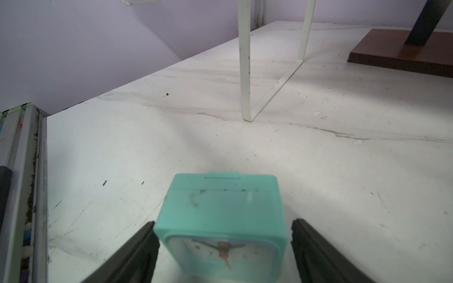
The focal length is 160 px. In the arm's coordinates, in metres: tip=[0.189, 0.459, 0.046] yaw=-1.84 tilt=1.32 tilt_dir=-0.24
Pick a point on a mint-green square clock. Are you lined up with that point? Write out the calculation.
Mint-green square clock: pixel (220, 208)
Where the gripper would land if lowered straight down: (225, 228)
Gap right in the picture ≈ 0.002 m
Gap up in the picture ≈ -0.003 m
Picture right, in the arm's axes = (cos(yaw), sin(yaw)) = (cos(-1.84), sin(-1.84)) = (-0.266, -0.964)
Picture up, in the arm's axes = (-sin(yaw), cos(yaw)) = (0.964, -0.266)
Move = gap right × picture right + gap up × picture up = 0.002 × (-0.266, -0.964) + (-0.003) × (0.964, -0.266) = (-0.003, -0.001) m
New position = tip + move = (0.189, 0.459) + (-0.003, -0.001) = (0.186, 0.458) m
Distance to move = √((-0.003)² + (-0.001)²) = 0.003 m
Lined up (within 0.02 m)? 0.003 < 0.02, so yes
